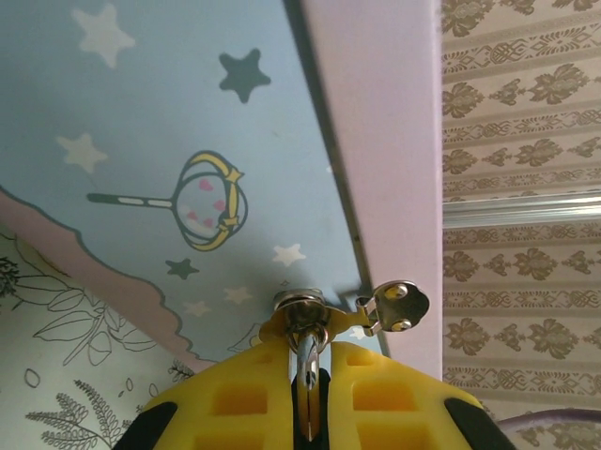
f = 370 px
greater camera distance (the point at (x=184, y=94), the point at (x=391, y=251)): The point at (x=391, y=251).
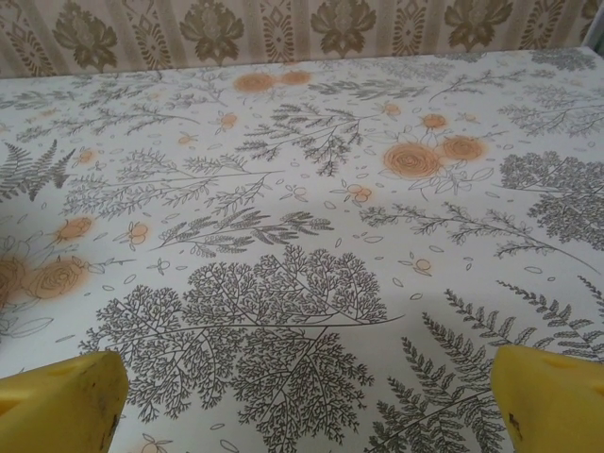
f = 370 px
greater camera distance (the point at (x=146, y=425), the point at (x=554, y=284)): The point at (x=554, y=284).
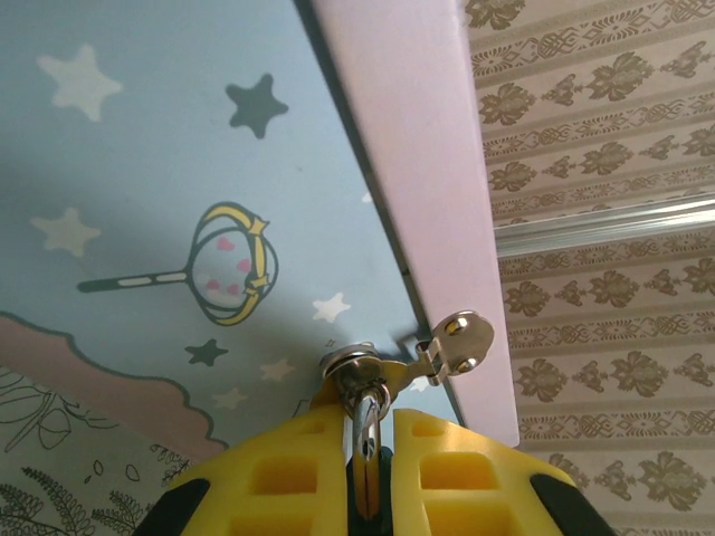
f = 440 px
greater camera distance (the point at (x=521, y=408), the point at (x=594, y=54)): The point at (x=521, y=408).
